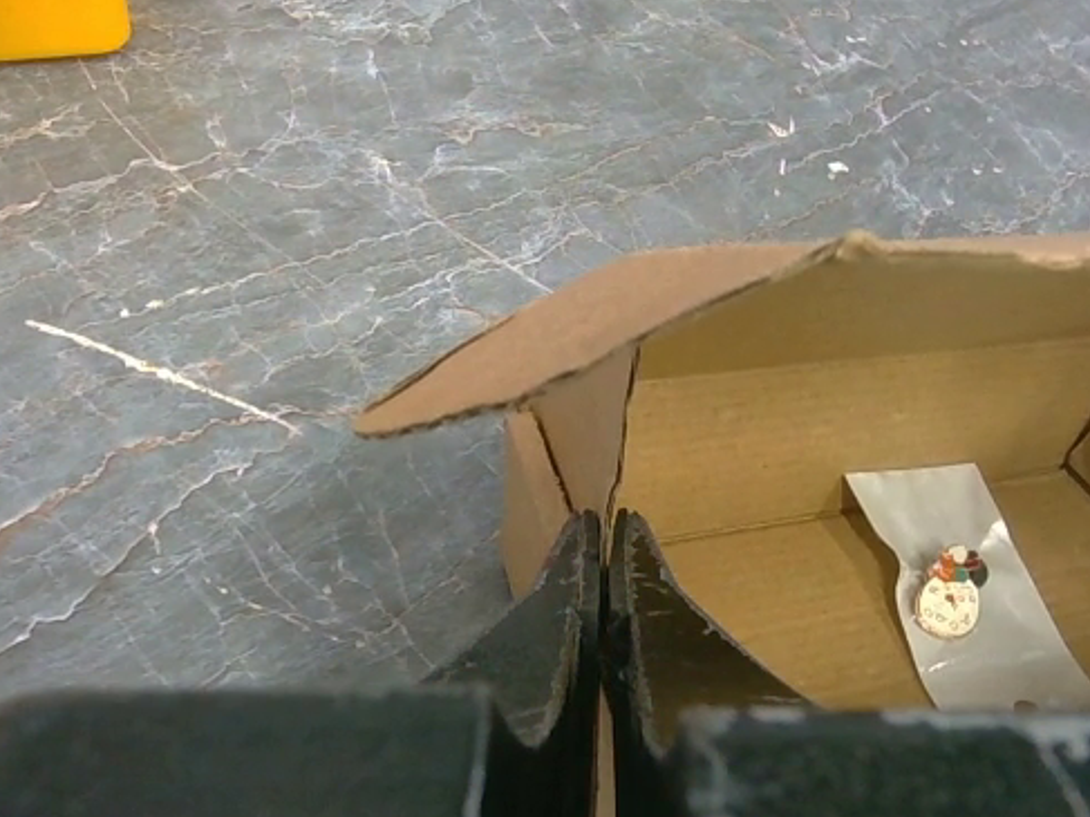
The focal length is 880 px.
Which direction of camera yaw, right or left, would take the small round badge at (947, 603) farther from the middle of the image?
1: right
2: left
-> 2
If the image is split into two equal columns numbered 0 and 1 from the right, which holds the small round badge at (947, 603), column 0 or column 1?
1: column 1
2: column 0
-> 2
